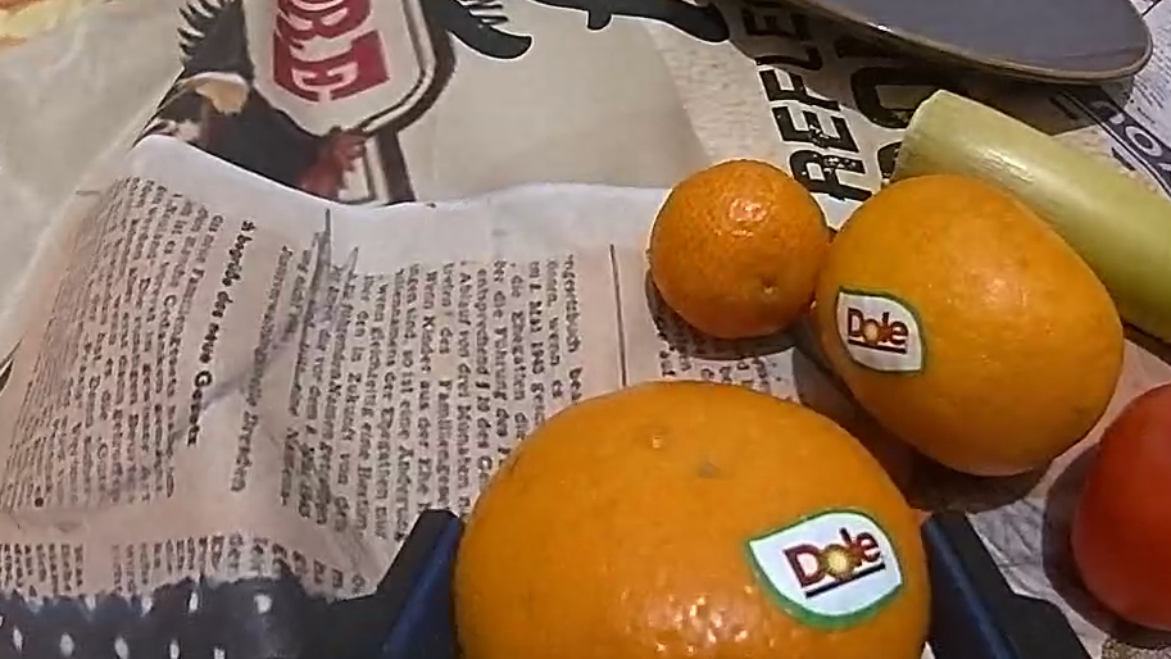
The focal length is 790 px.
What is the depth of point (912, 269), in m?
0.129
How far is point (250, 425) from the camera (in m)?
0.124
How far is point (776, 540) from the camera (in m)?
0.088
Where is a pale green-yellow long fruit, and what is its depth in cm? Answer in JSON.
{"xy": [1094, 226], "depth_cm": 17.3}
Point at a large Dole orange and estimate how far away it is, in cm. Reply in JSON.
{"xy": [684, 604], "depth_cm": 8.2}
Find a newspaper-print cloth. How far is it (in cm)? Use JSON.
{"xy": [312, 328], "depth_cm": 15.1}
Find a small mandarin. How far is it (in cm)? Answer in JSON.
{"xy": [741, 251], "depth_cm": 15.1}
